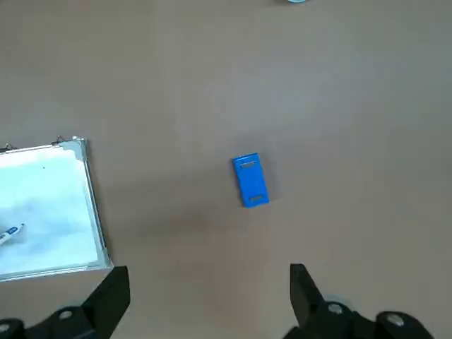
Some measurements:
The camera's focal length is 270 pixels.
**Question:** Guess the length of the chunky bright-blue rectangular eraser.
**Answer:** Best guess, 10.7 cm.

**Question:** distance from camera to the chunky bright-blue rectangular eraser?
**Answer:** Roughly 56.6 cm from the viewpoint.

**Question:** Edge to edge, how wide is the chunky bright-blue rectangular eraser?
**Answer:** 5.4 cm

